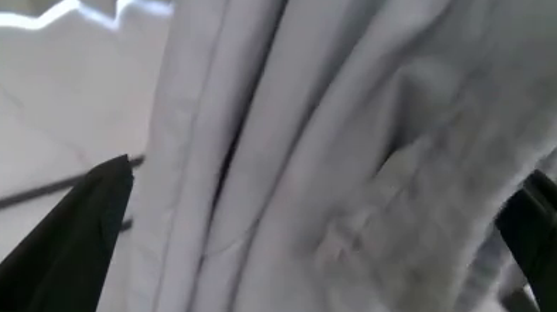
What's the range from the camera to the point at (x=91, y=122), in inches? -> 43.2 inches
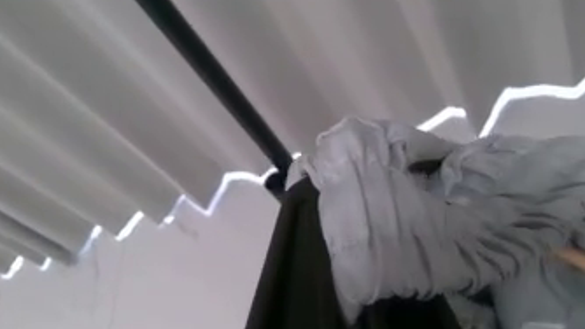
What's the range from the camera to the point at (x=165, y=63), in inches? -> 52.0 inches
